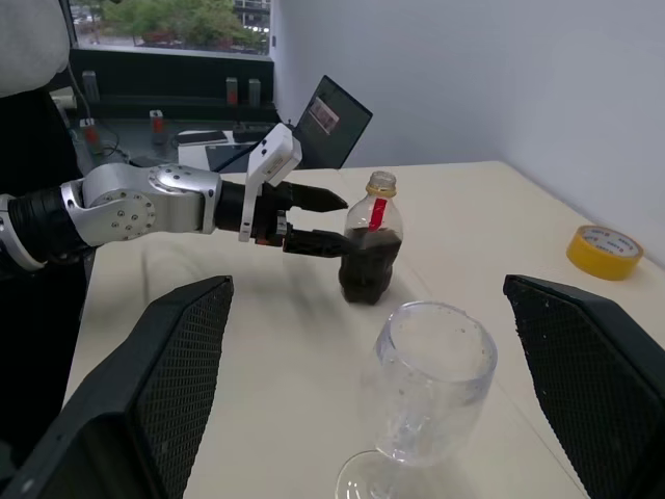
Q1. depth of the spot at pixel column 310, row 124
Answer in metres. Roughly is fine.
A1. 0.96 metres.

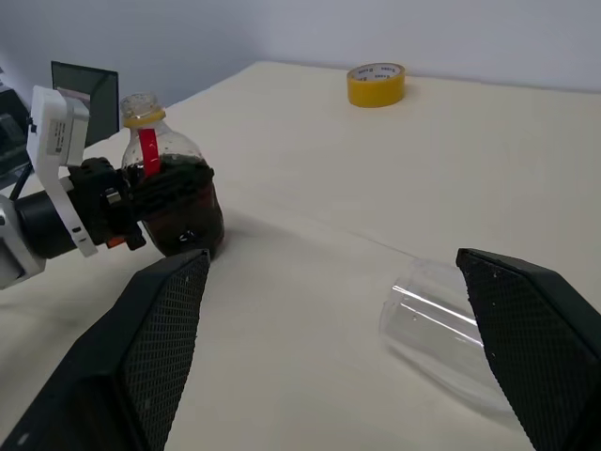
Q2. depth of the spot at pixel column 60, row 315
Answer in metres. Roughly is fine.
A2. 0.32 metres.

